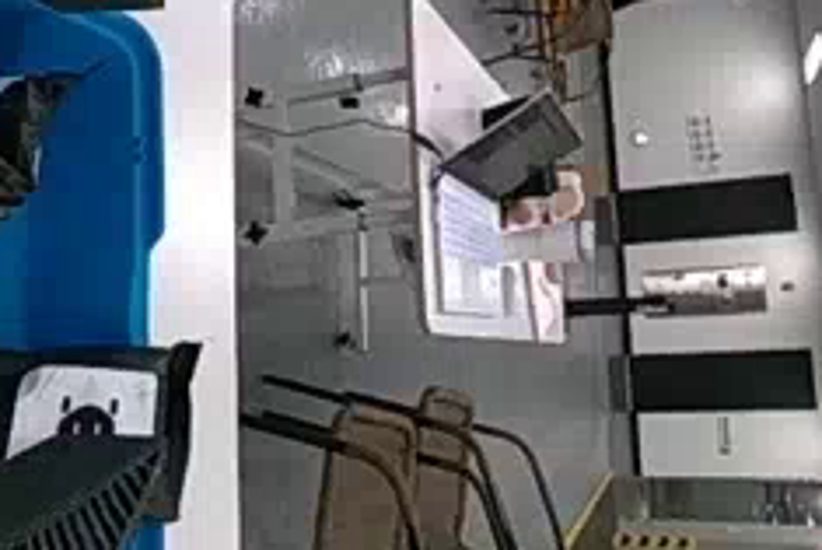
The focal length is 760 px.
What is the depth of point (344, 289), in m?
2.466
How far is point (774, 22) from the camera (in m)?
7.881
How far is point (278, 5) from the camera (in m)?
2.294
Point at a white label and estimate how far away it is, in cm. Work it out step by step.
Position in the image: (78, 401)
Opposite edges: (15, 413), (155, 413)
Span in pixels = 155 − 15 = 140 px
True span ≈ 6.3 cm
Depth = focal length × true span / span in pixels = 760 × 6.3 / 140 = 34.2 cm
